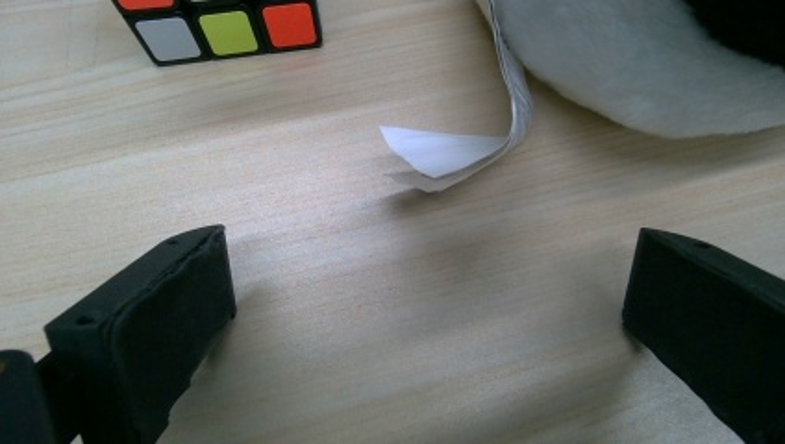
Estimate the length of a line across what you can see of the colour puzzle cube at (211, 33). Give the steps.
Real size ~ 5.6 cm
Edges: (134, 33), (321, 33)
Size in the image = 321 - 134 = 187 px
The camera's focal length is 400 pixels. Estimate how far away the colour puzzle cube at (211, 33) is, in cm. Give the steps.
Distance from the camera = focal length * real size / size in the image = 400 * 5.6 / 187 = 12.0 cm
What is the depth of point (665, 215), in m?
0.109
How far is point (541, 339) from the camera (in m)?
0.095
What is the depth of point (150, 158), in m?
0.116
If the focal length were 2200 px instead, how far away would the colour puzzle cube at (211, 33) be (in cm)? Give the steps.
Distance from the camera = focal length * real size / size in the image = 2200 * 5.6 / 187 = 65.9 cm
